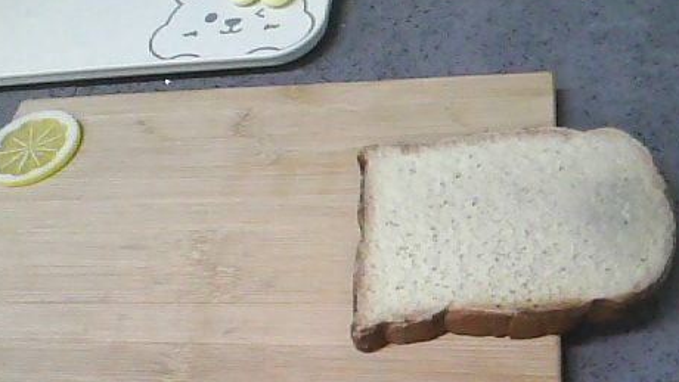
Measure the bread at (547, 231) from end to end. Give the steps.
Actual span ≈ 13.5 cm
Opposite edges: (359, 247), (674, 221)
Span in the image = √((674 − 359)² + (247 − 221)²) = 316 px
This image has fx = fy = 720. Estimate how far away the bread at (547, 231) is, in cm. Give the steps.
Distance from the camera = focal length × actual span ÷ span in the image = 720 × 13.5 ÷ 316 = 30.8 cm
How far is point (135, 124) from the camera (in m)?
0.431
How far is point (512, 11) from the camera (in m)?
0.457
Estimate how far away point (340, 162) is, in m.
0.386
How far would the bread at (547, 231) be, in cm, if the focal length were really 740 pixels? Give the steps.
Distance from the camera = focal length × actual span ÷ span in the image = 740 × 13.5 ÷ 316 = 31.6 cm
